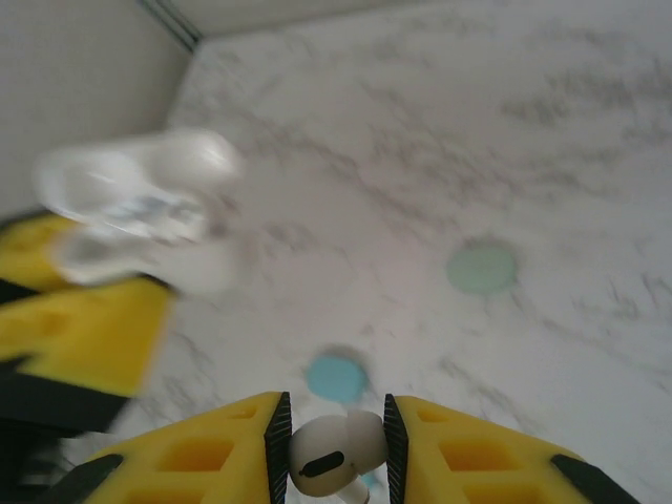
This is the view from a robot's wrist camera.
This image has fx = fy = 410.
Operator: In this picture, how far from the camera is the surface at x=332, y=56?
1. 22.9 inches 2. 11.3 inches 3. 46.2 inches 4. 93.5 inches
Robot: 1
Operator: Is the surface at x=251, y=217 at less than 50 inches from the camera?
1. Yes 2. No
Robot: 1
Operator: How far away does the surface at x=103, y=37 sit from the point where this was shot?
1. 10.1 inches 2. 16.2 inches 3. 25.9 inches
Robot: 3
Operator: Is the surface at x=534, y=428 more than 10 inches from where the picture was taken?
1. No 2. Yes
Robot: 2
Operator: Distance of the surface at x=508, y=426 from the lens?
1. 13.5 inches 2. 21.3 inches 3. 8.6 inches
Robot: 1
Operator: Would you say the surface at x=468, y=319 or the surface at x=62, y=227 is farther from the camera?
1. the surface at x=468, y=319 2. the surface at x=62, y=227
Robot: 1
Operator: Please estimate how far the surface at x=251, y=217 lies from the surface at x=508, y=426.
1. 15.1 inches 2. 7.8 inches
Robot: 1
